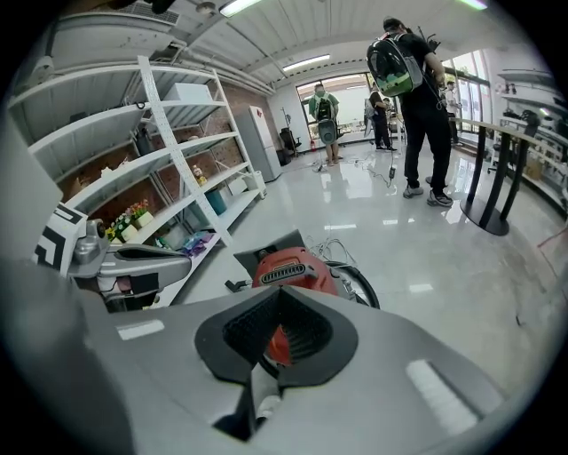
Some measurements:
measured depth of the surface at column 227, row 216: 1.460 meters
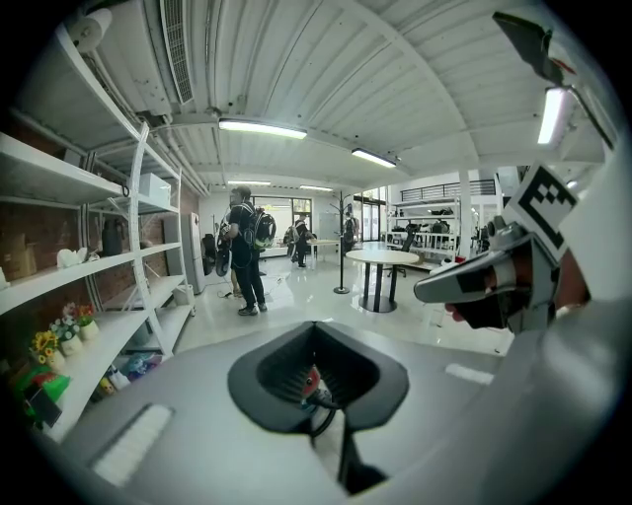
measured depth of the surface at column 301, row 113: 1.779 meters
